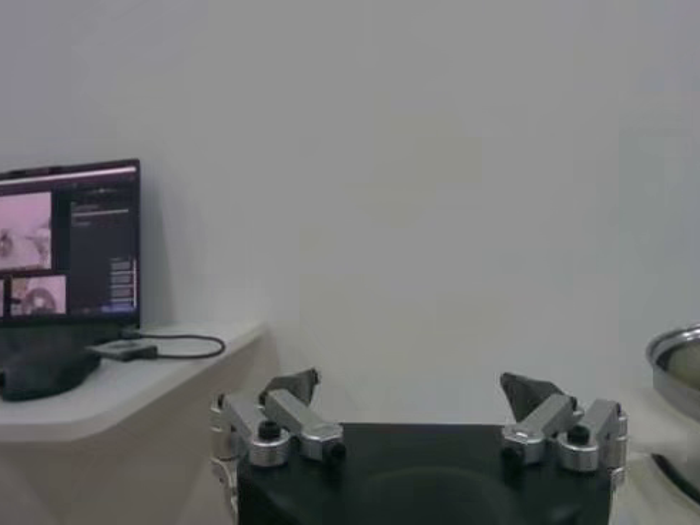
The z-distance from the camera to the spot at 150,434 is 803mm.
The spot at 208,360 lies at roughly 560mm from the camera.
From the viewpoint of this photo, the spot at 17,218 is 799mm away.
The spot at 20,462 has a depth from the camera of 881mm.
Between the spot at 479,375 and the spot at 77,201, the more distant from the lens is the spot at 77,201.
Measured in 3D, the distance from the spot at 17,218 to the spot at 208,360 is 476mm.
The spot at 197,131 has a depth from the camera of 752mm.
